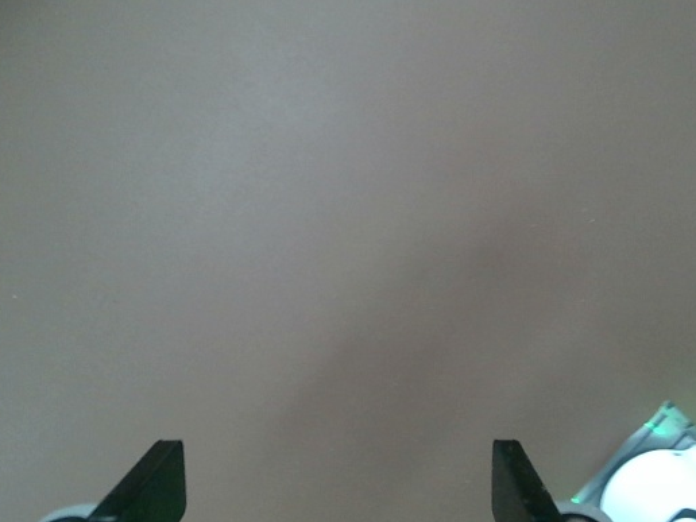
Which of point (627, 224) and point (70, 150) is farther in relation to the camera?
point (627, 224)

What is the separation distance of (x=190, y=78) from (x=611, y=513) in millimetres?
675

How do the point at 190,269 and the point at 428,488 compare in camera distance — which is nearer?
the point at 190,269

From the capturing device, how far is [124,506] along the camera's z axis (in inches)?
4.69

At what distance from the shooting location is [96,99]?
53.4cm

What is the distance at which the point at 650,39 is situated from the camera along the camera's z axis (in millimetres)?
556

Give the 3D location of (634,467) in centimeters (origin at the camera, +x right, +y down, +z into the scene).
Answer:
(34.1, 24.6, 60.6)

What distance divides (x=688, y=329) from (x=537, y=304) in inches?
7.60

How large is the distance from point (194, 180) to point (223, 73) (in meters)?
0.113

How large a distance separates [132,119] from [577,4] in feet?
1.599

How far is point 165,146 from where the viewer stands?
54.4 cm

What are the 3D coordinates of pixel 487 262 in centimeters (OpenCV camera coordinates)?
(15.6, 0.1, 57.8)

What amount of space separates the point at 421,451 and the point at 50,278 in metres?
0.445

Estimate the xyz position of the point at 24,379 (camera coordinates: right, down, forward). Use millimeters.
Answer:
(-341, 125, 567)

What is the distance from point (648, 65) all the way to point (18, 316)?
732mm

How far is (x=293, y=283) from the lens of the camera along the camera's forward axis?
1.867ft

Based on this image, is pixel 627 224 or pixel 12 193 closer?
pixel 12 193

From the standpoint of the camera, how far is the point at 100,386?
1.877 ft

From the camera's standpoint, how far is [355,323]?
0.578m

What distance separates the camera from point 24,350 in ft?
1.847

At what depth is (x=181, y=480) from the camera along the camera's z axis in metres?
0.153
